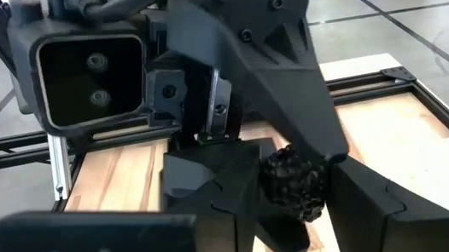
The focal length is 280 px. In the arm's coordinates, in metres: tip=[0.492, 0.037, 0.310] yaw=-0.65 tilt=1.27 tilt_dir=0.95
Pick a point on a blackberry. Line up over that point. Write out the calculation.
Blackberry: at (291, 184)
Where the gripper would land: (292, 156)
Gap right in the picture ≈ -0.001 m
Gap up in the picture ≈ -0.021 m
Picture right, in the arm's axes = (cos(yaw), sin(yaw)) = (cos(-0.65), sin(-0.65)) = (0.796, -0.605)
Picture up, in the arm's axes = (-sin(yaw), cos(yaw)) = (0.605, 0.796)
Move = gap right × picture right + gap up × picture up = -0.001 × (0.796, -0.605) + (-0.021) × (0.605, 0.796) = (-0.014, -0.016) m
Goal = tip + move = (0.492, 0.037) + (-0.014, -0.016) = (0.478, 0.021) m
Distance to move = √((-0.014)² + (-0.016)²) = 0.021 m
Lined up to begin with (within 0.02 m)? 0.021 ≥ 0.02, so no
